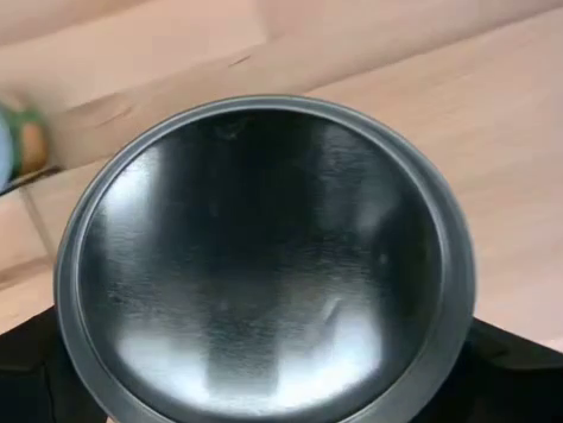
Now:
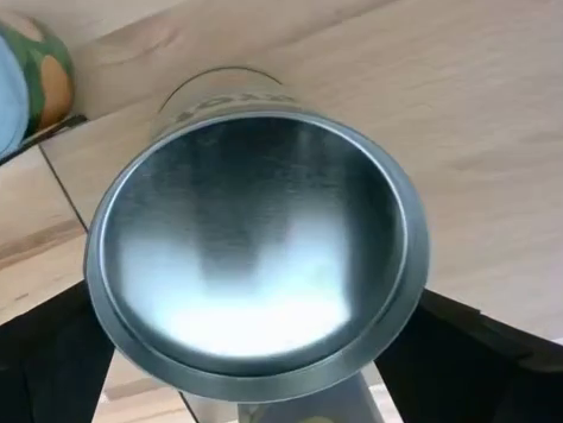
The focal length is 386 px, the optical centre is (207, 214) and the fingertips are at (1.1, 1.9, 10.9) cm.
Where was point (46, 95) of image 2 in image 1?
[26, 151]
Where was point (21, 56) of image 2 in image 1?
[9, 122]
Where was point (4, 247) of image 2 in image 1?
out of view
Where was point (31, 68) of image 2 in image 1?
[15, 131]
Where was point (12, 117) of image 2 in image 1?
out of view
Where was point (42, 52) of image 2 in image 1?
[24, 120]
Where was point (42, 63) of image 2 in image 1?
[23, 128]
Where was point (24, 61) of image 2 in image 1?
[10, 125]
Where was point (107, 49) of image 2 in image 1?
[78, 117]
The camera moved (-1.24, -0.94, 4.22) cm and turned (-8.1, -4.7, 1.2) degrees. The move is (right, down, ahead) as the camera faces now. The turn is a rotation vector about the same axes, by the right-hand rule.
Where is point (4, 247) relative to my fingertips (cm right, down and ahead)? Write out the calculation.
In image 1: out of view, so can't triangulate
Estimated depth ≈ 24.3 cm
Right of the camera = (x - centre x) × depth / focal length = (4 - 207) × 24.3 / 386 = -12.8 cm
Down from the camera = (y - centre y) × depth / focal length = (247 - 214) × 24.3 / 386 = 2.1 cm
From the fingertips = (right, down, depth) - fingertips = (-12.8, 2.1, 24.3) - (1.1, 1.9, 10.9) = (-13.9, 0.2, 13.4) cm
Between the fingers? no
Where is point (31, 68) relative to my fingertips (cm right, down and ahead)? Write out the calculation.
In image 1: (15, 131)
Lens distortion: small
Corrected for the turn = (15, 131) rotated by (8.1, 4.7, -1.2) degrees = (44, 80)
Shift in x = 44 - 31 = 13 px
Pixels from centre = 44 - 207 = -163 px
Depth = (focal length × move right - pixels from centre × move ahead) / shift = (386 × (-1.24) - (-163) × 4.22) / 13 = (-478.64 - (-687.86)) / 13 = 209.22 / 13 = 16.1 cm
Right of the camera = (x - centre x) × depth / focal length = (31 - 207) × 16.1 / 386 = -7.3 cm
Down from the camera = (y - centre y) × depth / focal length = (68 - 214) × 16.1 / 386 = -6.1 cm
From the fingertips = (right, down, depth) - fingertips = (-7.3, -6.1, 16.1) - (1.1, 1.9, 10.9) = (-8.4, -8.0, 5.2) cm
Between the fingers? no
